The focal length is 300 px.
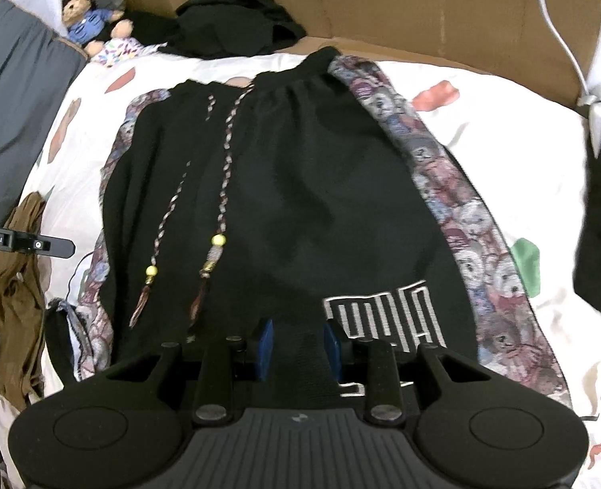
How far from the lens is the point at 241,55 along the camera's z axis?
1.478 feet

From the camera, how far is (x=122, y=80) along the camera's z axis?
462 millimetres

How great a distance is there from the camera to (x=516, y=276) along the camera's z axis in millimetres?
194

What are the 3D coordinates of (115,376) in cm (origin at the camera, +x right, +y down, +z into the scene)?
(-5.2, 3.6, 6.5)

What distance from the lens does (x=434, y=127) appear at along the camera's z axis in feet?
0.943

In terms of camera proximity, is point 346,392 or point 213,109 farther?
point 213,109

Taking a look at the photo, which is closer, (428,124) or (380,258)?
(380,258)

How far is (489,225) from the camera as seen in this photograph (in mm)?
218

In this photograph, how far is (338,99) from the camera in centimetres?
30.4

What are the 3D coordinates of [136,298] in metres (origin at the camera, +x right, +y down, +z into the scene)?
(-0.172, 0.055, 0.274)

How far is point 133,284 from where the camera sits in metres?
0.284

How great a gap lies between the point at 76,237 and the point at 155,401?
1.405 feet

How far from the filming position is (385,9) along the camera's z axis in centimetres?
34.9

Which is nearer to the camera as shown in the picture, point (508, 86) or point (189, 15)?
point (508, 86)

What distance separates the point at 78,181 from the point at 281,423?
1.848ft

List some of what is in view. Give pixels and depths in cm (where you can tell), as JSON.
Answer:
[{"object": "cardboard box", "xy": [423, 20], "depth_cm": 32.8}, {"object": "teddy bear", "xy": [91, 20]}, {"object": "white printed bedsheet", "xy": [483, 117], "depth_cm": 27.4}, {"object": "brown garment", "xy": [12, 304]}]

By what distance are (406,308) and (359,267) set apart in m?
0.051

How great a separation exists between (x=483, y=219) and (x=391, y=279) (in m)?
0.101
